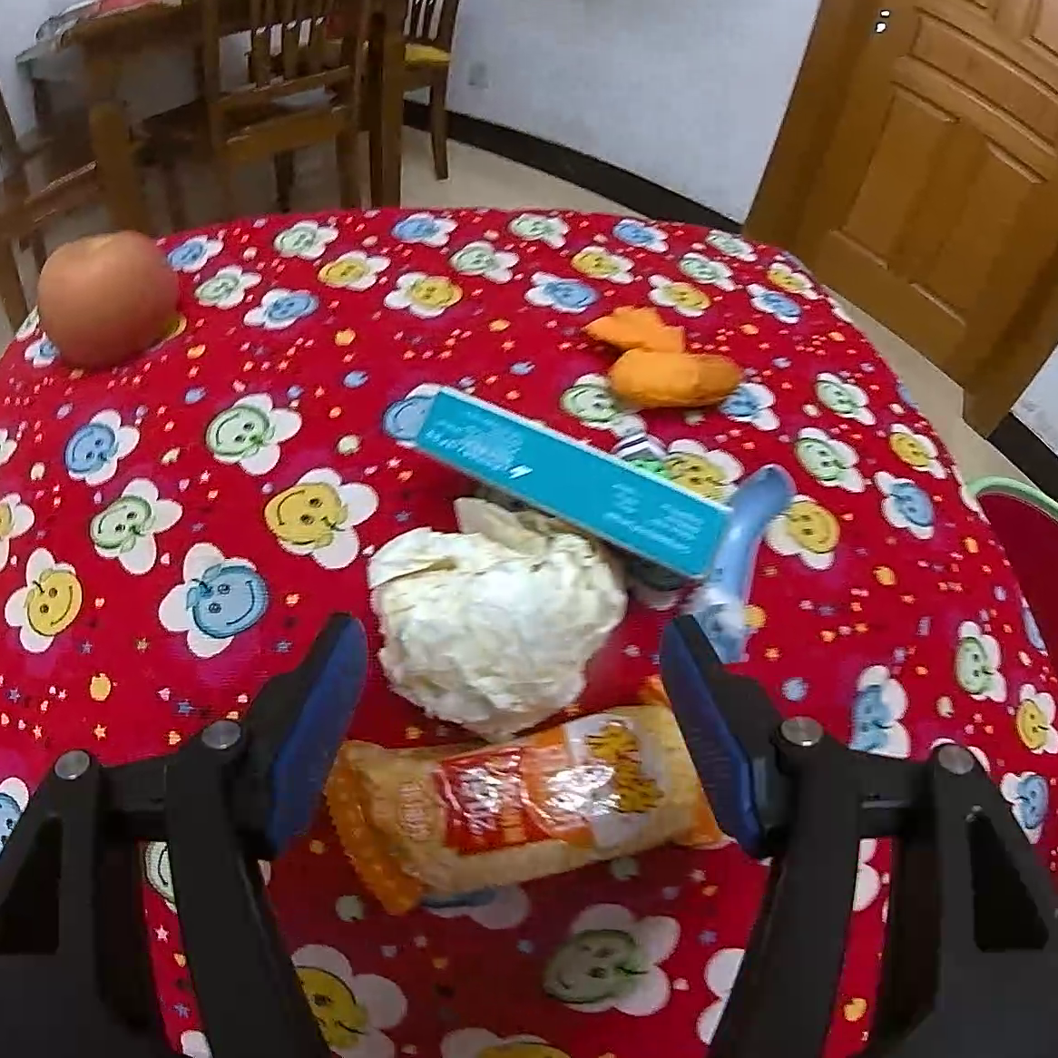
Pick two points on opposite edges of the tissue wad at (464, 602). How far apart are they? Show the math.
Real size ≈ 5.8 cm
Endpoints: (375, 553), (585, 669)
Apparent size = √((585 - 375)² + (669 - 553)²) = 240 px
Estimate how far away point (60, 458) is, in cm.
18.0
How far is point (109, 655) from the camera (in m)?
0.138
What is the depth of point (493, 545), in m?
0.134
